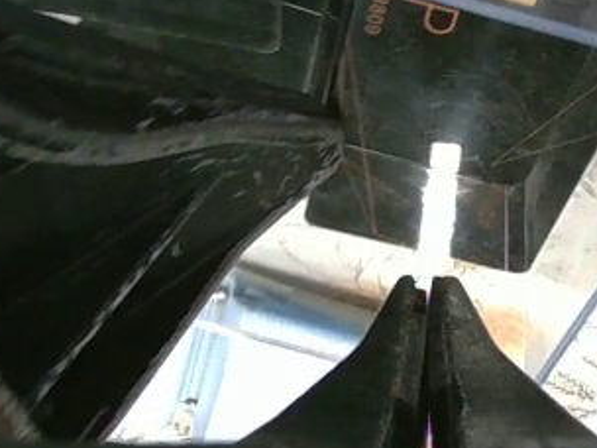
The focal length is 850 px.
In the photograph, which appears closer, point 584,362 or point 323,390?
point 323,390

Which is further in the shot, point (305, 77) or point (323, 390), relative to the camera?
point (305, 77)

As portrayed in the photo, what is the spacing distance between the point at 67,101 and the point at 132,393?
61 millimetres

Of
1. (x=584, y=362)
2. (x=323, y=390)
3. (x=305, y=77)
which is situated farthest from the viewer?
(x=584, y=362)

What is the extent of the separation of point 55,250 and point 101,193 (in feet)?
0.03

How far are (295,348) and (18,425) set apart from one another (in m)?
0.15

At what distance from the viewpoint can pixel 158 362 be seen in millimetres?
156

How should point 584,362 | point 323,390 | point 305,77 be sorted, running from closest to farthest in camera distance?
1. point 323,390
2. point 305,77
3. point 584,362

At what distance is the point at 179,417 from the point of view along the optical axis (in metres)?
0.34

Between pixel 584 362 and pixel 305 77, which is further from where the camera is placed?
pixel 584 362

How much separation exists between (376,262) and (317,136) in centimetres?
9.5

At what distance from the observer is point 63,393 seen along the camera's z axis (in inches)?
5.57

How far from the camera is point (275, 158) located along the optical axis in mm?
155

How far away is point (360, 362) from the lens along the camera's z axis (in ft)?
0.34

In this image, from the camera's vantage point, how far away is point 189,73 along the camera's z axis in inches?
5.57

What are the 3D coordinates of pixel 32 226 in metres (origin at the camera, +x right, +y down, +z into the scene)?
(-0.035, 0.000, 0.120)

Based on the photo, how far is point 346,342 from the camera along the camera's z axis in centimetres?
26.3

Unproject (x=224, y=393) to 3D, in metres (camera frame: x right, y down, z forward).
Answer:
(-0.025, 0.060, 0.312)

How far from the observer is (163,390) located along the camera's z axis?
1.057 feet

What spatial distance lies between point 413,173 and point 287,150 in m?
0.04

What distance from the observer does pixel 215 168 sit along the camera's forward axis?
14.4cm

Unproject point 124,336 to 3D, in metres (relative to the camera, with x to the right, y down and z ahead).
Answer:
(-0.028, 0.019, 0.150)
